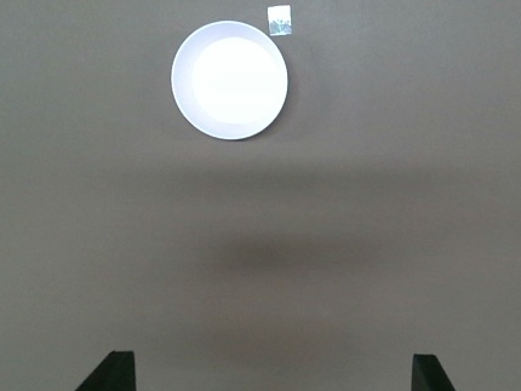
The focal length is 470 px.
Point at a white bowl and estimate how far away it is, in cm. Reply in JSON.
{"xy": [230, 74], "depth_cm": 52.0}
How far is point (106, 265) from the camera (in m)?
0.56
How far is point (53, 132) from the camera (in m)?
0.54
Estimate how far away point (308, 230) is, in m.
0.56
